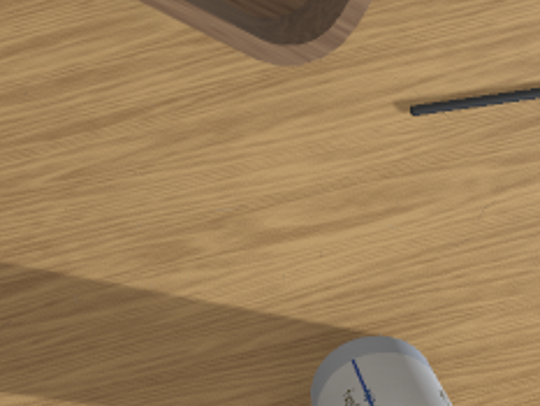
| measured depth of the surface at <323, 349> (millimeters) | 479 |
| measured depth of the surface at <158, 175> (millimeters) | 433 |
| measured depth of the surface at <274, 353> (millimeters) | 476 |
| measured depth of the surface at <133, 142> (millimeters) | 425 |
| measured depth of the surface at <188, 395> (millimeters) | 478 |
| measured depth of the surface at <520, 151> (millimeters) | 454 |
